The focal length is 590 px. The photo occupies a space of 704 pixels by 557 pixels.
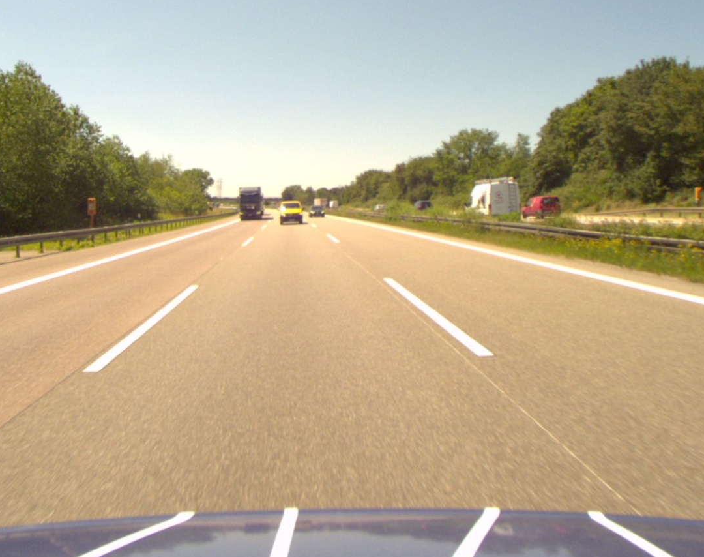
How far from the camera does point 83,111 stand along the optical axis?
135 ft

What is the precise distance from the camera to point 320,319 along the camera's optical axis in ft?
28.1

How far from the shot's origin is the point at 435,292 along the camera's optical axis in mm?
10856

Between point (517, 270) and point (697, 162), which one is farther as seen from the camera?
point (697, 162)

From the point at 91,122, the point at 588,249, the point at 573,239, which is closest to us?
the point at 588,249

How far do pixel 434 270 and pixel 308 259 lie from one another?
4.76 metres

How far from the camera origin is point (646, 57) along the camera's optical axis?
5349 cm

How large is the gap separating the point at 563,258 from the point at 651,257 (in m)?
2.31

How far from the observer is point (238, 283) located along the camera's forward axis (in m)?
12.7

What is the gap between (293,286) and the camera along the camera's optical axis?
39.3 ft

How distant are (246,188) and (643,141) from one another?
132 feet

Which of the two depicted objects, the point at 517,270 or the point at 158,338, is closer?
the point at 158,338

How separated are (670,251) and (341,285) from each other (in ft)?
23.6

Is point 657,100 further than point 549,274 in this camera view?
Yes

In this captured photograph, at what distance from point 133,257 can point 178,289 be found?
29.4ft

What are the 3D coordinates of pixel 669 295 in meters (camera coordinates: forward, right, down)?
(10.28, 5.05, 0.21)

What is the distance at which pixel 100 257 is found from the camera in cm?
2012

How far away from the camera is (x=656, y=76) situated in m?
52.7

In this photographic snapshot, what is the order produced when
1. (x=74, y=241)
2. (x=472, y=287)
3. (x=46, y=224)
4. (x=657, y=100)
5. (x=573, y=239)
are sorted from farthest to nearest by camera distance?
(x=657, y=100)
(x=46, y=224)
(x=74, y=241)
(x=573, y=239)
(x=472, y=287)

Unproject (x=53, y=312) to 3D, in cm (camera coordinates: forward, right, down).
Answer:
(948, -499, 56)

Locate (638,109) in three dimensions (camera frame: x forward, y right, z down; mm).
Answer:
(52374, 24139, -14671)

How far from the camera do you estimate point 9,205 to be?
2720 cm

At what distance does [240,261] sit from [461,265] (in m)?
6.46
